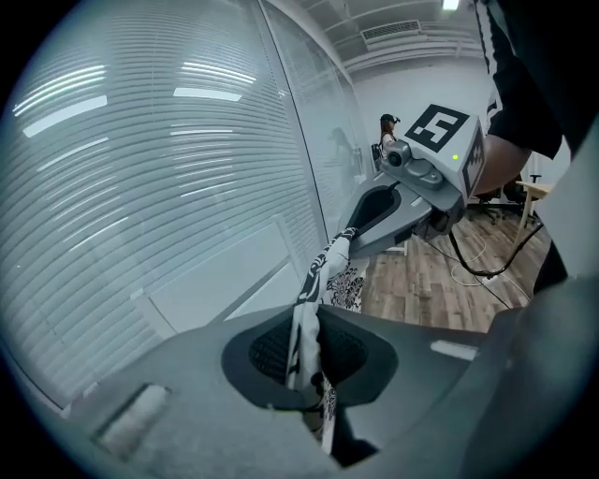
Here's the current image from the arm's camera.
Is the spot at pixel (297, 343) out past 200 millimetres from the camera?
Answer:
Nope
Under 2300 millimetres from the camera, the spot at pixel (426, 255)?
Answer:
Yep
Which object has the greater depth, the spot at pixel (262, 305) or the spot at pixel (315, 316)?
Answer:
The spot at pixel (262, 305)
